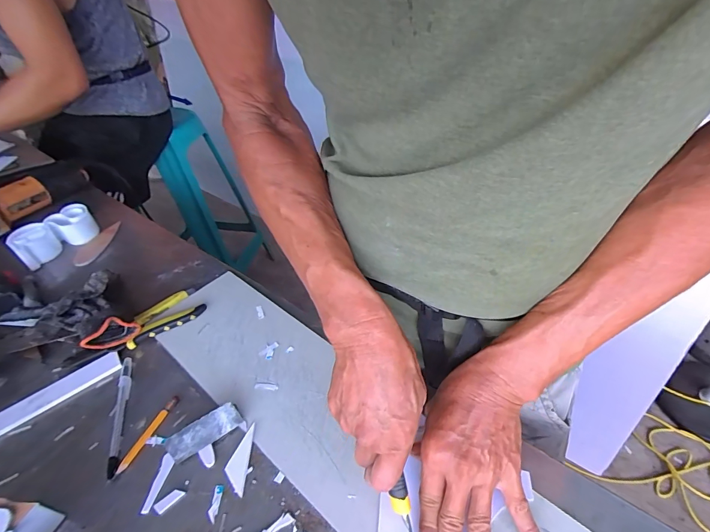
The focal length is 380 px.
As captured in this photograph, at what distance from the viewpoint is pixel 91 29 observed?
1000mm

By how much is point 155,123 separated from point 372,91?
3.940 feet

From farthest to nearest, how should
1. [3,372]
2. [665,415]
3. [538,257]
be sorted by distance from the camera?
[665,415]
[3,372]
[538,257]

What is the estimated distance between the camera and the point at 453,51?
0.187m

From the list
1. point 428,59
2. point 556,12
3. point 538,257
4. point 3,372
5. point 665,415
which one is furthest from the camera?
point 665,415

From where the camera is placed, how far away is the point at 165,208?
1.613 meters

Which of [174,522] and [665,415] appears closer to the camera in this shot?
[174,522]

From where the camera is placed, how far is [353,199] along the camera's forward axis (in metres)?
0.317

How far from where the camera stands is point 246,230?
1.655 meters

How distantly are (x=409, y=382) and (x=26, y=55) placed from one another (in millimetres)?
1082

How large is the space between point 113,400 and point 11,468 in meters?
0.104

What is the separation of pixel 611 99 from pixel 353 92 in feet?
0.479

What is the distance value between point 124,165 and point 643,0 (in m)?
1.219

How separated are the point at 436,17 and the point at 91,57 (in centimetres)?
116.4

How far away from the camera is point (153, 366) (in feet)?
1.572

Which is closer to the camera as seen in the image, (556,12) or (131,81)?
(556,12)

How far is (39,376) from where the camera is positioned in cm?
47.8

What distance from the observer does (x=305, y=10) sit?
21.6cm

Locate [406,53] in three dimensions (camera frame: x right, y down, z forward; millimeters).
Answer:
(27, -109, 202)

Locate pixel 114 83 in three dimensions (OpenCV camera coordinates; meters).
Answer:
(-0.636, -0.480, 1.076)

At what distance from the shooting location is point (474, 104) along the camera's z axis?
20.6 cm

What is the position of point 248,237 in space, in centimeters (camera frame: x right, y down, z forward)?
(-45.2, -11.5, 166.7)

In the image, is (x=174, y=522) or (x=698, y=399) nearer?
(x=174, y=522)
